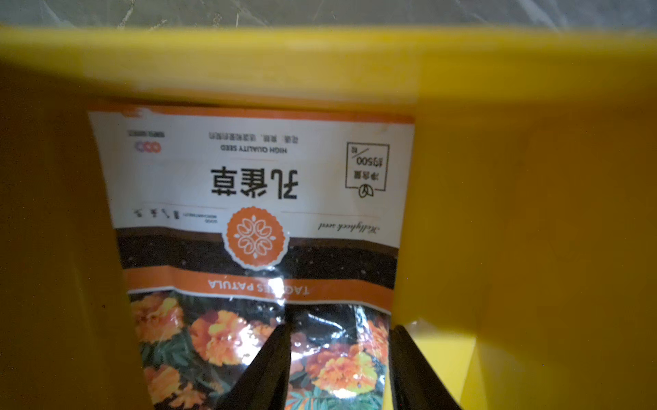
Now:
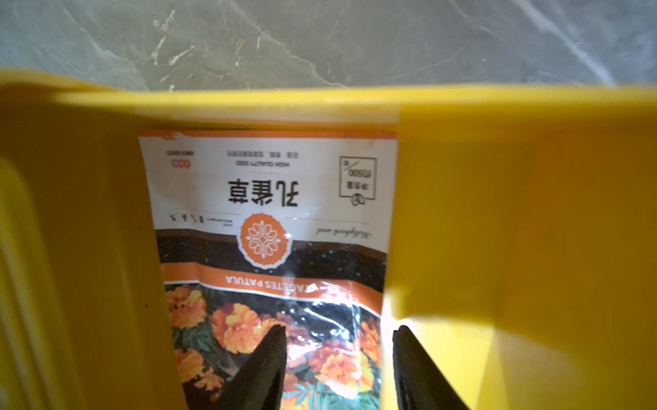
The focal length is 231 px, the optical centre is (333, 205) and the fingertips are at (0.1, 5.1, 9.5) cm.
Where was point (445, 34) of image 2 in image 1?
[436, 20]
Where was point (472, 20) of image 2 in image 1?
[464, 6]
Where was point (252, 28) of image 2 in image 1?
[231, 4]
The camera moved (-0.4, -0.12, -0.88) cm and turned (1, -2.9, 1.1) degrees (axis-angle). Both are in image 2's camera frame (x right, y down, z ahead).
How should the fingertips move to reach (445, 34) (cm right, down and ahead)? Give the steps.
Same point in image 1: (436, 20)
Lens distortion: small
With the camera's turn undone = (436, 20) rotated by (-1, 2.9, -1.1) degrees = (445, 20)
Shift in y = 20 - 34 = -14 px
Pixels from centre = 20 - 205 = -185 px
Depth = (focal length * move down - pixels from centre * move ahead) / shift = (231 * (-0.12) - (-185) * (-0.88)) / (-14) = (-27.72 - 162.8) / (-14) = -190.52 / (-14) = 13.6 cm
Right of the camera ~ 6.6 cm
Down from the camera ~ -9.5 cm
Offset = (right, down, depth) - fingertips = (6.6, -9.5, 13.6) - (0.1, 5.1, 9.5) = (6.5, -14.6, 4.1) cm
Is that point where the fingertips would close? no
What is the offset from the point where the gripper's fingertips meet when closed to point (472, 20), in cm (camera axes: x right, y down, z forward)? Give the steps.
Same point in image 1: (464, 6)
Lens distortion: small
With the camera's turn undone = (464, 6) rotated by (-1, 2.9, -1.1) degrees = (474, 4)
Shift in y = 4 - 20 = -16 px
Pixels from centre = 4 - 205 = -201 px
Depth = (focal length * move down - pixels from centre * move ahead) / shift = (231 * (-0.12) - (-201) * (-0.88)) / (-16) = (-27.72 - 176.88) / (-16) = -204.6 / (-16) = 12.8 cm
Right of the camera ~ 7.7 cm
Down from the camera ~ -9.6 cm
Offset = (right, down, depth) - fingertips = (7.7, -9.6, 12.8) - (0.1, 5.1, 9.5) = (7.6, -14.7, 3.3) cm
Is that point where the fingertips would close? no
